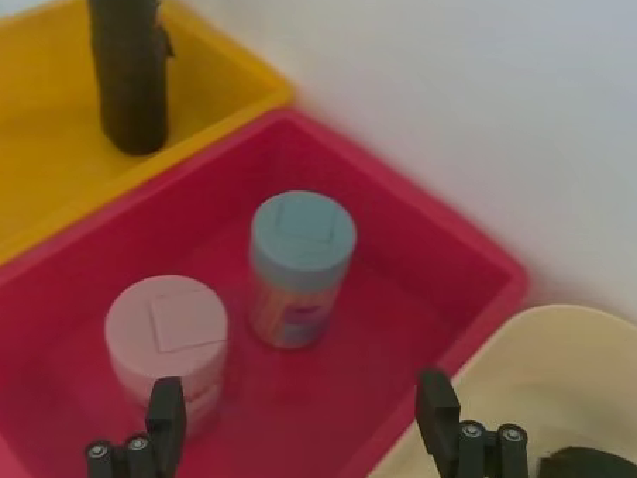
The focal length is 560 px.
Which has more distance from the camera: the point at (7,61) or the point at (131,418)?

The point at (7,61) is the farther one.

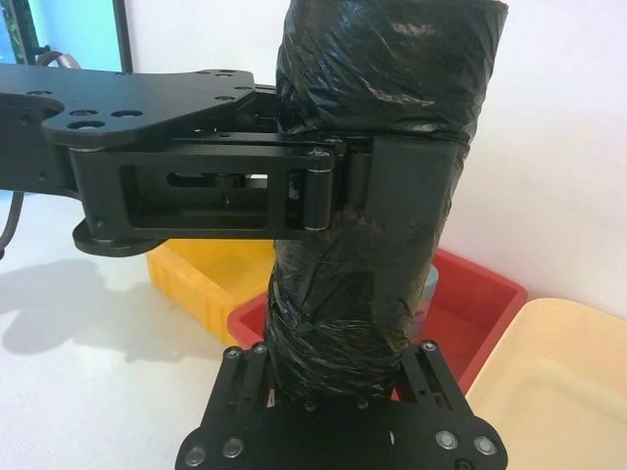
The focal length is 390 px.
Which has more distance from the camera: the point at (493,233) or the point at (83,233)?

The point at (493,233) is the farther one.

